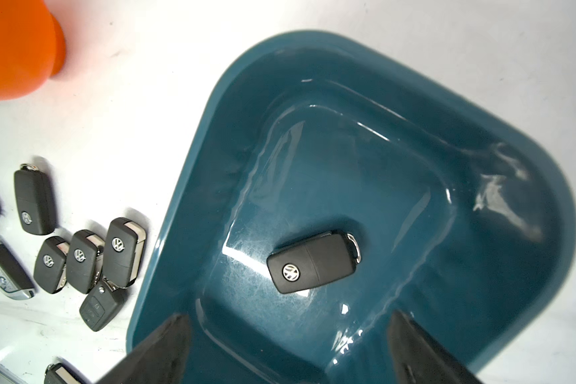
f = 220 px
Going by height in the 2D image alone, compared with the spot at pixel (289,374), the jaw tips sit higher.
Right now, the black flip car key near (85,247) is 9.3 in from the gripper tips.
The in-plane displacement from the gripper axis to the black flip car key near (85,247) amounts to 7.9 in left and 2.0 in down.
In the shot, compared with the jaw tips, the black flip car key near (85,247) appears higher.
